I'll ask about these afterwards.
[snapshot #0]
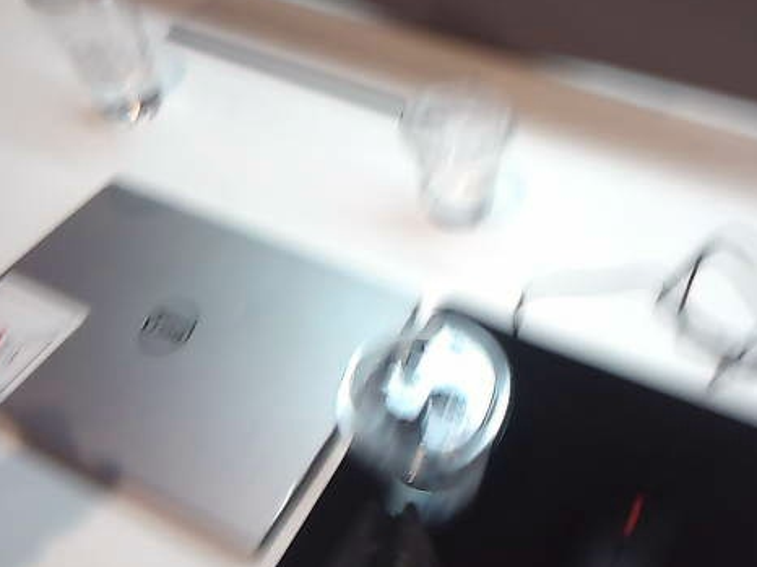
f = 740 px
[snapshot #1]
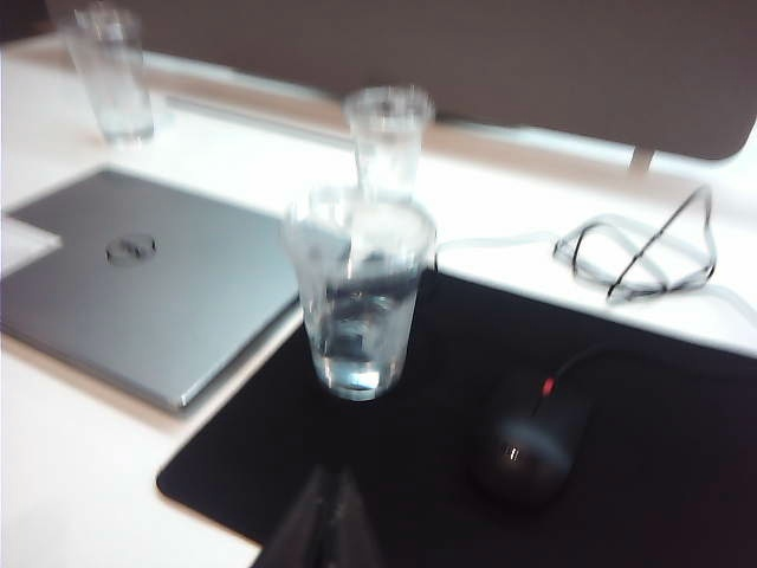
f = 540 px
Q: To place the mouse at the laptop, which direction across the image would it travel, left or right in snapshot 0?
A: Left.
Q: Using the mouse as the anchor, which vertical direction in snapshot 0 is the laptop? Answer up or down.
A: Up.
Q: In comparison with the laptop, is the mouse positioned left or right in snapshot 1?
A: Right.
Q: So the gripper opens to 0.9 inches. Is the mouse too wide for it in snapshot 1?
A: Yes.
